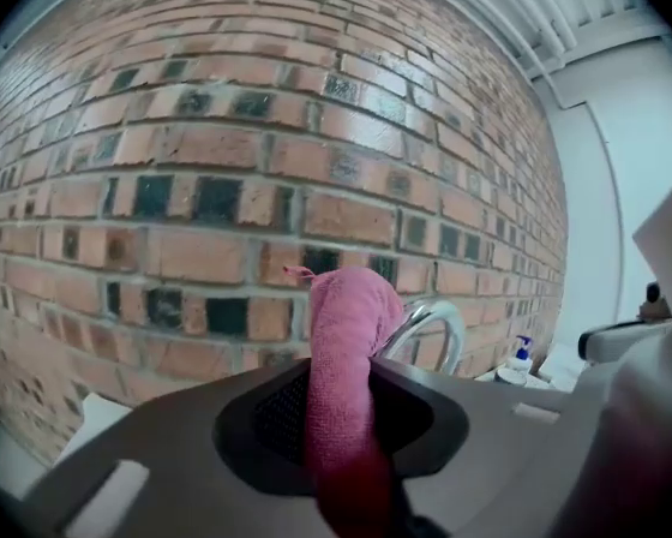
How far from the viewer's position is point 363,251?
212 mm

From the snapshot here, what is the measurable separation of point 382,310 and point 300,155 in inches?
7.02

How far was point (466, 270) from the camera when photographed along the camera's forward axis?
0.277 metres

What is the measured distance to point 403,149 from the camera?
8.55 inches

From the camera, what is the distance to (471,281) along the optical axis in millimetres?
285

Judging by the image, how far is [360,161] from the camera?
0.200m

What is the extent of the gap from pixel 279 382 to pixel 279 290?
13.1 cm

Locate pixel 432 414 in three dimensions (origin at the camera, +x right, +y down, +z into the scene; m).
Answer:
(0.029, 0.044, 0.042)

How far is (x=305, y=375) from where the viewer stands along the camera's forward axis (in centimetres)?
7.8

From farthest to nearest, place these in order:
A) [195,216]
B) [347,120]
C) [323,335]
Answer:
[347,120], [195,216], [323,335]

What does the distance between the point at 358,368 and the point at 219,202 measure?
190 millimetres

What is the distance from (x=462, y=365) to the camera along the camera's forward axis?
0.313m

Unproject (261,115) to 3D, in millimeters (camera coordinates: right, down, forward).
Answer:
(-82, -172, 159)

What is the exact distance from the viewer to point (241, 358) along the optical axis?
18.0 centimetres

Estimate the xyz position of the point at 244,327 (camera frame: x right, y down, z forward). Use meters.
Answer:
(-0.100, 0.063, 0.179)

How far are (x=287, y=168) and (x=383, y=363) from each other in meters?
0.195

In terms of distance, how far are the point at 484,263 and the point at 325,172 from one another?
0.330 metres

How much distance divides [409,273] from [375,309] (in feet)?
0.510

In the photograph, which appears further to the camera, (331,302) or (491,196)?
(491,196)

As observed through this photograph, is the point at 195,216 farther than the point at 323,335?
Yes

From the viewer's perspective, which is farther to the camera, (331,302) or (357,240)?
(357,240)

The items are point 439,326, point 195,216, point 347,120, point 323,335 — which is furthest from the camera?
point 439,326

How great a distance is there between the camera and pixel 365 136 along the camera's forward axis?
19.9 cm
